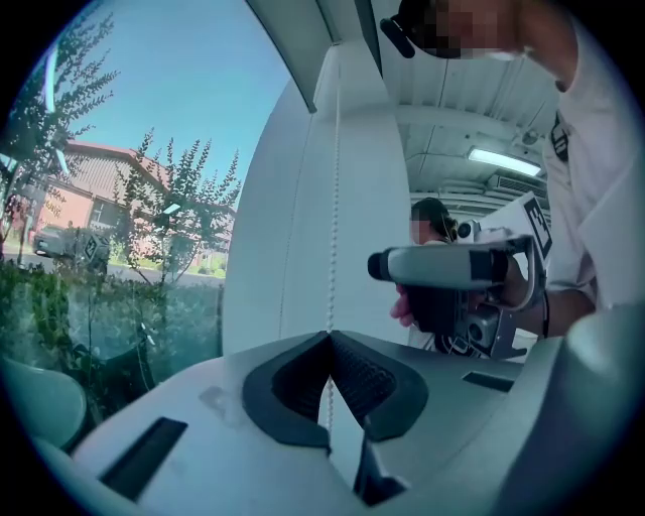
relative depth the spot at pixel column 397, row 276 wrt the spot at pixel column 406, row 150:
-1407 mm
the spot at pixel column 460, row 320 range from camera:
106 mm
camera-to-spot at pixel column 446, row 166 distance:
1541 mm
